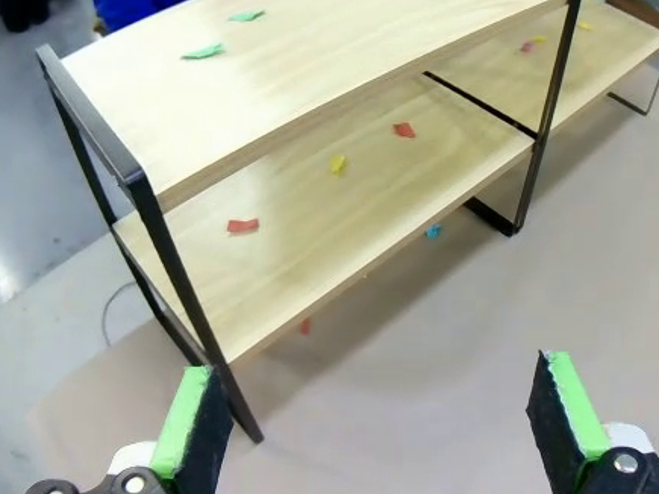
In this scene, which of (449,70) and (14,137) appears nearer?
(449,70)

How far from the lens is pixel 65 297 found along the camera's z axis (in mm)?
1474

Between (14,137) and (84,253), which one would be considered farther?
(14,137)

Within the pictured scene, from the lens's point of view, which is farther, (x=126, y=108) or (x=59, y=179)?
(x=59, y=179)

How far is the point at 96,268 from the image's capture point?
1535 millimetres

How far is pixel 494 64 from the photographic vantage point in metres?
0.65

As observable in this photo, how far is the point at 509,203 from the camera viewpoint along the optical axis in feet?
2.33

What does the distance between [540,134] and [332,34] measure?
0.29 m

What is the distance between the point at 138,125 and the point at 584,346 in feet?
1.68

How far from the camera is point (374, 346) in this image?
593 millimetres

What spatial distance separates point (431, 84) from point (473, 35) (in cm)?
26.8

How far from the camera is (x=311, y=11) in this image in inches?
15.31

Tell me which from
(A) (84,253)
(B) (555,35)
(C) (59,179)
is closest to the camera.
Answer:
(B) (555,35)

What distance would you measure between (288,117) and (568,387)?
9.17 inches

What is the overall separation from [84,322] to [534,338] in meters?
1.24

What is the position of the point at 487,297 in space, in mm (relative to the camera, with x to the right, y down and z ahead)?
(183, 60, 622)

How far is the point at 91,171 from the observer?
0.46 m

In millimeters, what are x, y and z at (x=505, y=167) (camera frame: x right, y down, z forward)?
(179, -82, 540)

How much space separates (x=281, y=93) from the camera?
1.056 ft

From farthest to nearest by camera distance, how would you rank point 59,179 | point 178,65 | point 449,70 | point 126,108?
point 59,179
point 449,70
point 178,65
point 126,108

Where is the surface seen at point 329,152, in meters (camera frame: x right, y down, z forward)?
(-0.001, -0.097, 0.559)

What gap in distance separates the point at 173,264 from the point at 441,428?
13.49 inches

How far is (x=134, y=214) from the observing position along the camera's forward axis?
48.9 cm
